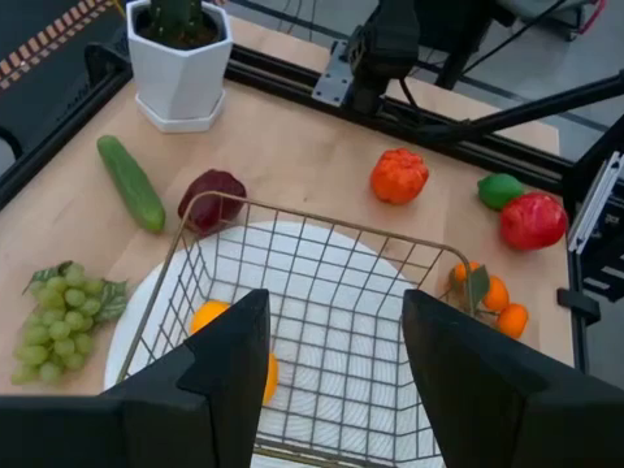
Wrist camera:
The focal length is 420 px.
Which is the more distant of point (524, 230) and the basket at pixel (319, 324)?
point (524, 230)
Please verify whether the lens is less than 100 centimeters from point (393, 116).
yes
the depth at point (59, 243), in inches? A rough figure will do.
about 19 inches
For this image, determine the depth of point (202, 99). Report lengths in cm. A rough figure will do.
about 58 centimeters
